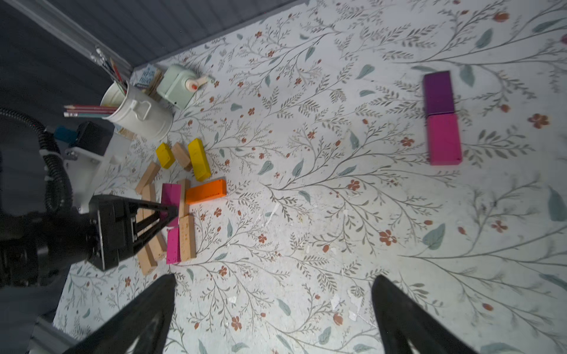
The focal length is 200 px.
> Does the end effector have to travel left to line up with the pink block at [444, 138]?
No
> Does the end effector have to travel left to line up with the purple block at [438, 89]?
No
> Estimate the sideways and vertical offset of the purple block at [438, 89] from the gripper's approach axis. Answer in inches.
It's 8.6 inches to the right and 2.5 inches up.
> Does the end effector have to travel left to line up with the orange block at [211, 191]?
Yes
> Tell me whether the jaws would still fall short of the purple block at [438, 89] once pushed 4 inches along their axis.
Yes
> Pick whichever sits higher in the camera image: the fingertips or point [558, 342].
In the camera image, the fingertips appear higher than point [558, 342].
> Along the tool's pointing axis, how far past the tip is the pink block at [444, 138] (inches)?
Roughly 7.1 inches.
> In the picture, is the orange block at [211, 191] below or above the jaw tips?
In the picture, the orange block at [211, 191] is above the jaw tips.
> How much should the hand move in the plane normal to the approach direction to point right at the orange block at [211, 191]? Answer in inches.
The in-plane displacement from the gripper axis to the orange block at [211, 191] amounts to 4.9 inches to the left and 4.3 inches down.
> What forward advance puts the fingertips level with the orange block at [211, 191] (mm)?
Looks like 264 millimetres.
